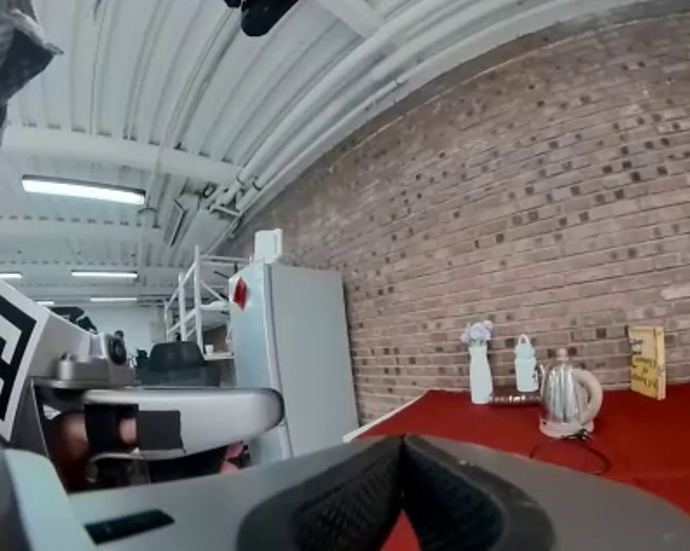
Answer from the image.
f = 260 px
### Can you tell me whether the spot at pixel x=638, y=388 or the spot at pixel x=243, y=219 is closer to the camera?
The spot at pixel x=638, y=388

### Let me know the depth of the spot at pixel x=401, y=127. Use cm. Roughly is fine.
149 cm

### Check whether the spot at pixel x=481, y=257 lies at a greater depth than the spot at pixel x=618, y=314.
Yes

### How far does the spot at pixel x=415, y=286 lie from the point of view of this shot, in cm? Roughly is fine.
133 cm

### Looking at this photo, what's the depth of the spot at pixel x=312, y=408, in cm? Roughly is fine.
130 cm

